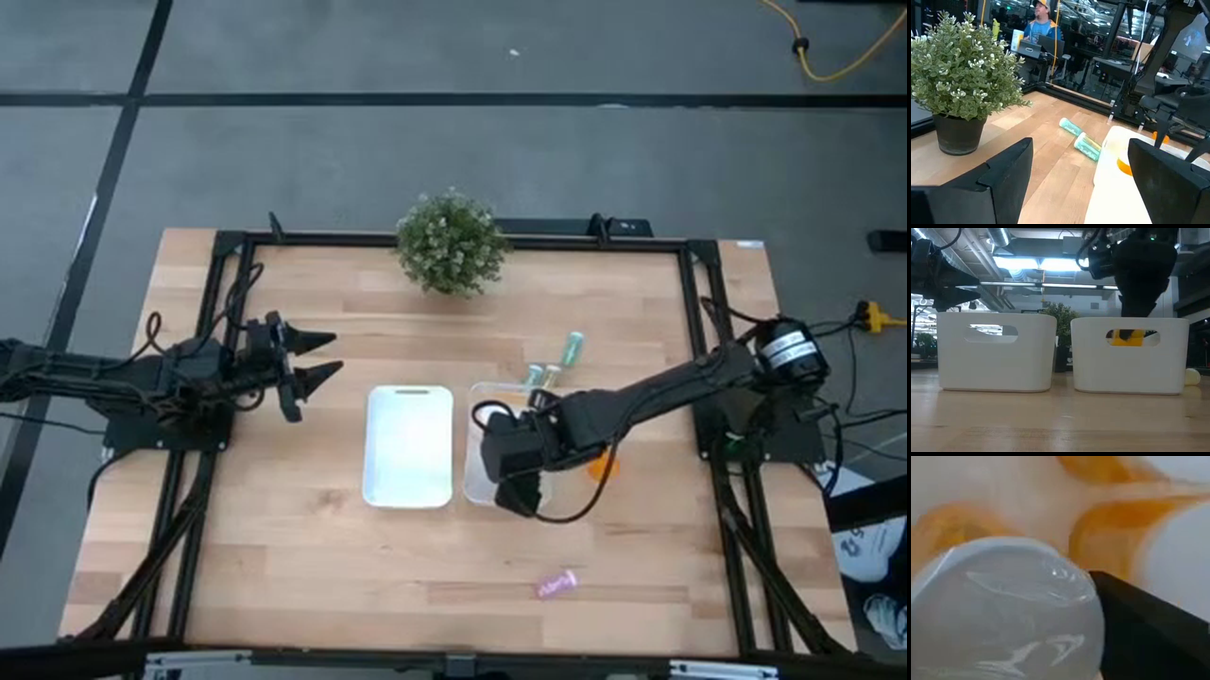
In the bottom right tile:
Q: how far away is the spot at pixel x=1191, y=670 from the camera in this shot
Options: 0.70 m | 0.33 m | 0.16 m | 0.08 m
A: 0.08 m
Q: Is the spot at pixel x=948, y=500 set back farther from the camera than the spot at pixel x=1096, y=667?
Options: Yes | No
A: Yes
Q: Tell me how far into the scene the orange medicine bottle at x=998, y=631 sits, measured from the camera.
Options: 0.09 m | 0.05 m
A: 0.09 m
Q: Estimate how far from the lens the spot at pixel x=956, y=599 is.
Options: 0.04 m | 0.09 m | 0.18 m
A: 0.09 m
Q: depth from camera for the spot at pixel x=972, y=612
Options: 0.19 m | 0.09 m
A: 0.09 m
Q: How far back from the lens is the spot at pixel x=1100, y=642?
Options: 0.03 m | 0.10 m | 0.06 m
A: 0.10 m
